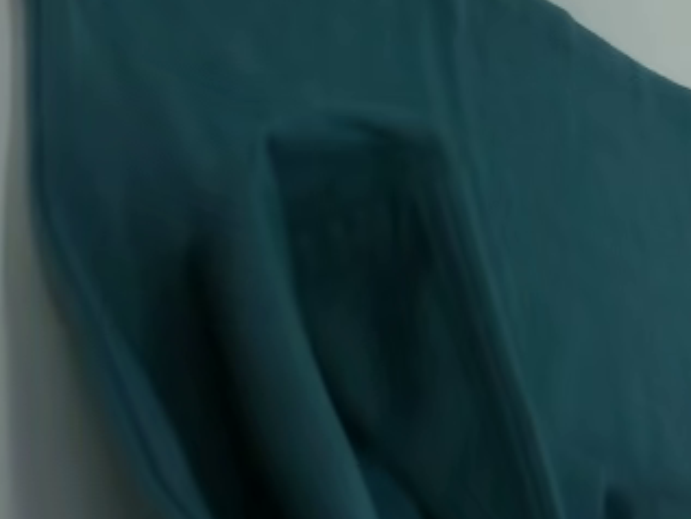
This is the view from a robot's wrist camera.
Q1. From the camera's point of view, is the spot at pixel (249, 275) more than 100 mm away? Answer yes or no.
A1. Yes.

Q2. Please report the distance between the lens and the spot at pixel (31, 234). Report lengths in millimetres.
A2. 289 mm.

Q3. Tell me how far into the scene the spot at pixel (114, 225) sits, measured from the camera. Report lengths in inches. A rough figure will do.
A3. 12 in.

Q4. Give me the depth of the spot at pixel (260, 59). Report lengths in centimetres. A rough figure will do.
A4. 39 cm.

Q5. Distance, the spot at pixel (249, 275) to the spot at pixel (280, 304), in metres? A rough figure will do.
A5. 0.01 m.

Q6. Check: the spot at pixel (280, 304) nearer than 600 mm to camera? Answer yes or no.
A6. Yes.

